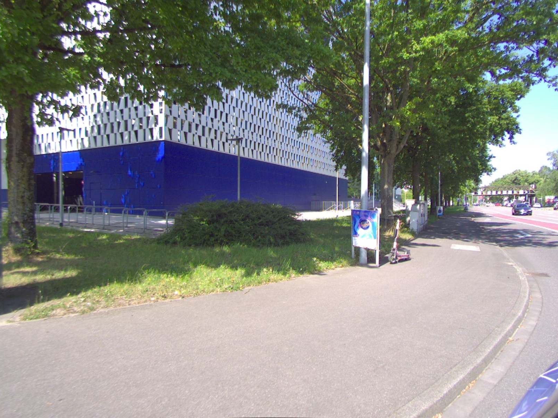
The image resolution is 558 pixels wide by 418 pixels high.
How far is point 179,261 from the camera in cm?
729

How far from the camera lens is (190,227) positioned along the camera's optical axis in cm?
1057

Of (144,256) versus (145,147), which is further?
(145,147)

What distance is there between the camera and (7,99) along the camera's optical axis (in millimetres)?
6850

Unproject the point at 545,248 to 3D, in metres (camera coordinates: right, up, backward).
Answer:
(9.30, -1.33, -12.25)

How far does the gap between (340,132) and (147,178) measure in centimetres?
1337

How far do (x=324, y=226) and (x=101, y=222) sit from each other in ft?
36.7

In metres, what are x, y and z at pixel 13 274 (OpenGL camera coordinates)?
(-4.62, -1.09, -5.96)

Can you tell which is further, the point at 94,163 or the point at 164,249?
the point at 94,163

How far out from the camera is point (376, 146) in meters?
14.7

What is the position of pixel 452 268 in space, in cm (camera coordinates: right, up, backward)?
(396, -130, -799)

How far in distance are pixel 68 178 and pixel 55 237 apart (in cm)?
3282

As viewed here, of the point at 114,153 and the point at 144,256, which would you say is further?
the point at 114,153

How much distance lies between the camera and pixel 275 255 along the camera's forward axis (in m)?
8.26

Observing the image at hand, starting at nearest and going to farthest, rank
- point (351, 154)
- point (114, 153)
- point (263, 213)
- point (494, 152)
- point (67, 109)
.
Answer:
1. point (67, 109)
2. point (263, 213)
3. point (351, 154)
4. point (114, 153)
5. point (494, 152)

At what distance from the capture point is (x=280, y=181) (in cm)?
3606

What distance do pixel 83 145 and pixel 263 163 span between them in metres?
14.9

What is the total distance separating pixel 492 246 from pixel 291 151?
27398 mm

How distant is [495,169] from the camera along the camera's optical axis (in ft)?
135

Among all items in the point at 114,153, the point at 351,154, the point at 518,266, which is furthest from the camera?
the point at 114,153

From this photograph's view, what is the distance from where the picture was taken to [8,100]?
6798 millimetres

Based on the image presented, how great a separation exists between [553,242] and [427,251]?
7.40 metres

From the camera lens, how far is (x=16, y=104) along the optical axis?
22.2ft
